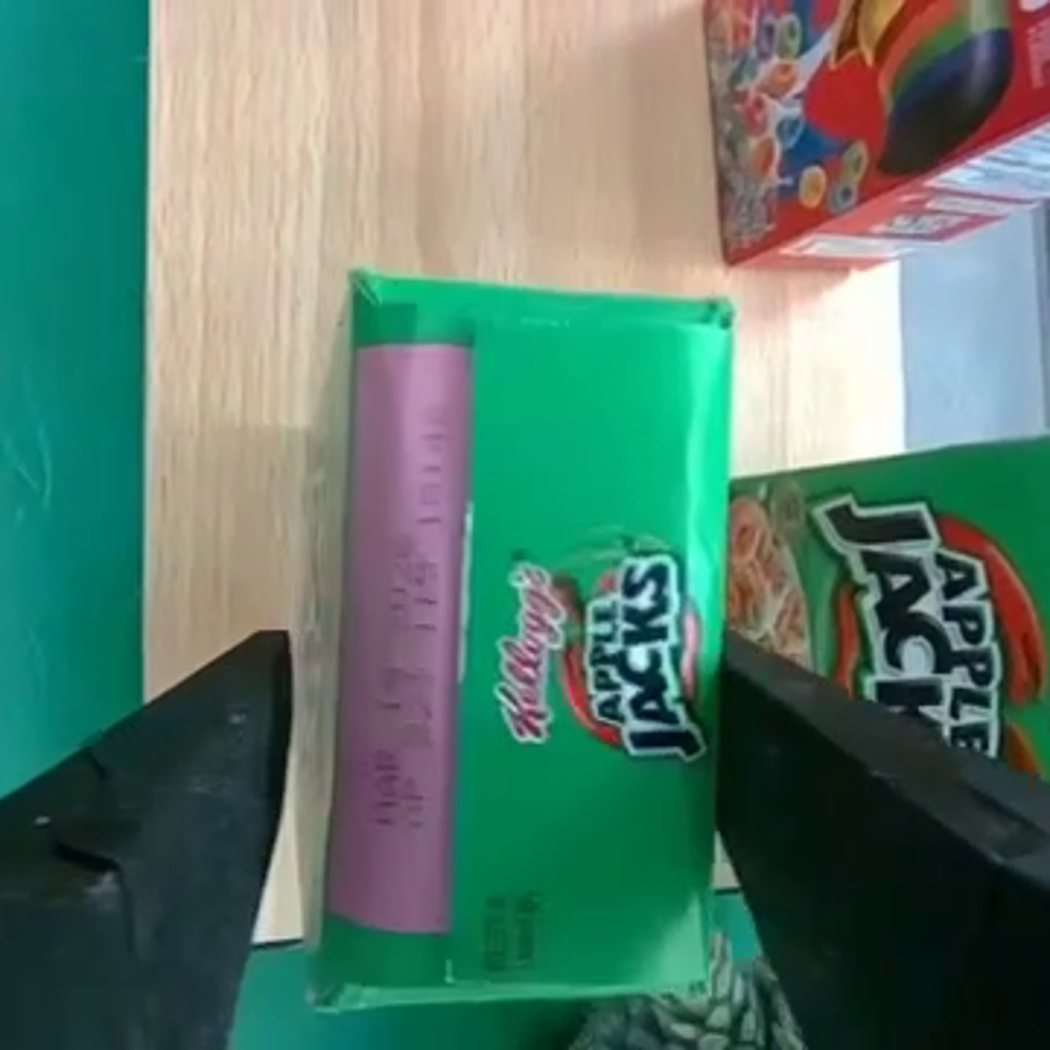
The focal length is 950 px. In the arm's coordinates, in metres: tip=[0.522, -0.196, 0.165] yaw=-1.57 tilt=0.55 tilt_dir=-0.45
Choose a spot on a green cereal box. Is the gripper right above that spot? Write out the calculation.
Green cereal box: at (517, 643)
Spot straight below the gripper: (515, 680)
Error right in the picture ≈ -0.009 m
Error up in the picture ≈ 0.005 m
Picture right, in the arm's axes = (cos(yaw), sin(yaw)) = (cos(-1.57), sin(-1.57)) = (0.001, -1.000)
Picture up, in the arm's axes = (-sin(yaw), cos(yaw)) = (1.000, 0.001)
Move = error right × picture right + error up × picture up = -0.009 × (0.001, -1.000) + 0.005 × (1.000, 0.001) = (0.005, 0.009) m
Target = tip + move = (0.522, -0.196) + (0.005, 0.009) = (0.527, -0.187) m
Length of the move = √(0.005² + 0.009²) = 0.010 m
Lined up (within 0.02 m)? 0.010 < 0.02, so yes
